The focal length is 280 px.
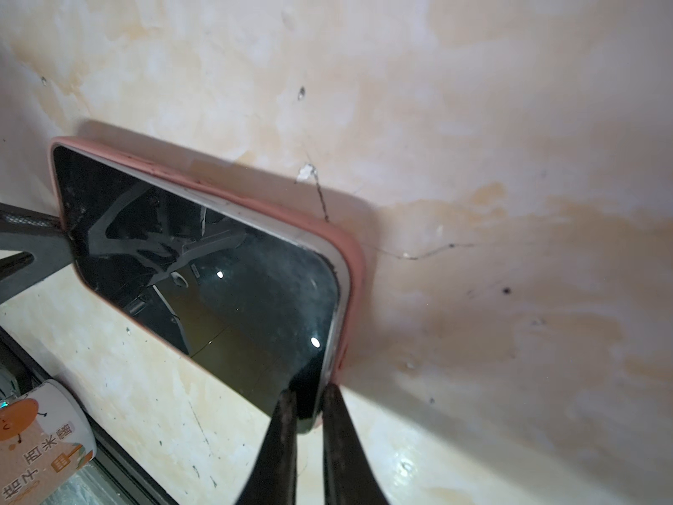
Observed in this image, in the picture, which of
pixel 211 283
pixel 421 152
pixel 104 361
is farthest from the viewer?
pixel 104 361

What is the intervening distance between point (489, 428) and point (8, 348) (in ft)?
1.281

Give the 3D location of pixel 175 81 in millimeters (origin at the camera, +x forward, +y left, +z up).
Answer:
(91, 56, 56)

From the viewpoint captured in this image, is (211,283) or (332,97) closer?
(332,97)

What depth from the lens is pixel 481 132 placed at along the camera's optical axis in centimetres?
6.7

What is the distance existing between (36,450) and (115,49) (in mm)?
256

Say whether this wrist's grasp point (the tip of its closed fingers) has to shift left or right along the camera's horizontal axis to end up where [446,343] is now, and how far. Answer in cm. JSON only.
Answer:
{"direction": "right", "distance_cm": 4.2}

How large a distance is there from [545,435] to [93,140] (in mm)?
192

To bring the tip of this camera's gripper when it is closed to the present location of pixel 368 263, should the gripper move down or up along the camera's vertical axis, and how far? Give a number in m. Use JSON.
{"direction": "up", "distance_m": 0.043}

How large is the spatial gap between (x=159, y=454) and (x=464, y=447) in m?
0.194

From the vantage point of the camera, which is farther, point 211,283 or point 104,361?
point 104,361

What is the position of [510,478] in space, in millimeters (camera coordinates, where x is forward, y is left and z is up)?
(92, -51, -62)

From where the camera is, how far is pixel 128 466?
20.5cm

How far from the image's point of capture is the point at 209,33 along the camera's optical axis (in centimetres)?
8.1

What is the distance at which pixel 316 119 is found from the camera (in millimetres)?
78

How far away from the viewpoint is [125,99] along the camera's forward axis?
0.101 meters

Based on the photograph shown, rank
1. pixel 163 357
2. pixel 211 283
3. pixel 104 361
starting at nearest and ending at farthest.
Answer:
pixel 211 283 < pixel 163 357 < pixel 104 361

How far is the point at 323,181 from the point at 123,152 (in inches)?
3.66

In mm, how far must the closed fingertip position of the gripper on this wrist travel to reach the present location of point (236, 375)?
32

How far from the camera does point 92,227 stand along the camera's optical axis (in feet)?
0.385

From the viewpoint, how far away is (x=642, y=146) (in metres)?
0.059

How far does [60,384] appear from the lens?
0.212 m

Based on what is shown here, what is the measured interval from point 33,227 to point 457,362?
0.182 metres

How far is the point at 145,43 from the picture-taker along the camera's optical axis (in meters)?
0.090

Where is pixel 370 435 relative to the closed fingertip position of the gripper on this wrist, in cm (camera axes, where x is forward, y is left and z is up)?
(1.2, -2.3, -1.6)

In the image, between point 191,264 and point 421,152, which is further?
point 191,264

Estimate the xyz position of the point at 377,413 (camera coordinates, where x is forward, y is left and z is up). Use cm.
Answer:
(10.3, -1.4, -5.3)
